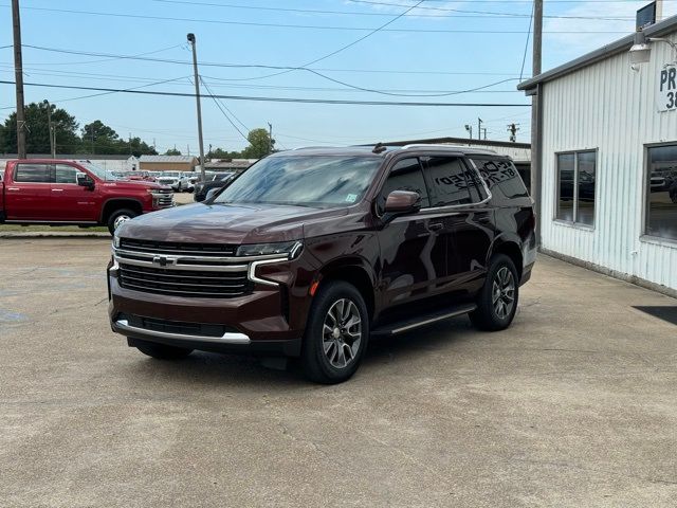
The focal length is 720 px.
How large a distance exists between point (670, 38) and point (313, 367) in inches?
325

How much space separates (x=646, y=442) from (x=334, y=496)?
211cm

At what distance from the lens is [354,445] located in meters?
4.41

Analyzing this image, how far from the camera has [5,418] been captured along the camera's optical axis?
15.9 ft

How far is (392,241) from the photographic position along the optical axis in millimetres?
6117

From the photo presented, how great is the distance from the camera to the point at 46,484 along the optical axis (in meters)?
3.82

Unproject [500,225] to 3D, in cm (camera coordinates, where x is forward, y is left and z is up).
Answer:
(768, -174, 30)

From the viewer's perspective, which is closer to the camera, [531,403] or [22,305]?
[531,403]

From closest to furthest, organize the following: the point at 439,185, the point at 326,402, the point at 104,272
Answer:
1. the point at 326,402
2. the point at 439,185
3. the point at 104,272

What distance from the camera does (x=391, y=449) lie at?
14.3ft

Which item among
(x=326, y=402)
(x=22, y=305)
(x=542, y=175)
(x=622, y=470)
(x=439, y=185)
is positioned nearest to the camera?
(x=622, y=470)

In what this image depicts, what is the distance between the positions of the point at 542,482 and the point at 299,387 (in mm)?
2201

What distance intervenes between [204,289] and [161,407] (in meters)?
0.89

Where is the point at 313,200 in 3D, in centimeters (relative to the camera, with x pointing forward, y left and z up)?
(618, 21, 46)

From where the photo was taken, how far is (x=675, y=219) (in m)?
10.5

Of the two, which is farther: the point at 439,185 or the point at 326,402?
the point at 439,185

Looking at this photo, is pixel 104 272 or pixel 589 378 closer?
pixel 589 378

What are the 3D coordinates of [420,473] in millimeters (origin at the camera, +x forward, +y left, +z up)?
(3990, -457, -1223)

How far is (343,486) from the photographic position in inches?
150

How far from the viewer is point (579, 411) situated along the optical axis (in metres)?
5.09

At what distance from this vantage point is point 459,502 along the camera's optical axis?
3.65m

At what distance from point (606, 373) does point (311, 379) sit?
8.42 feet

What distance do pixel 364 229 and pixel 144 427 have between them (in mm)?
2314
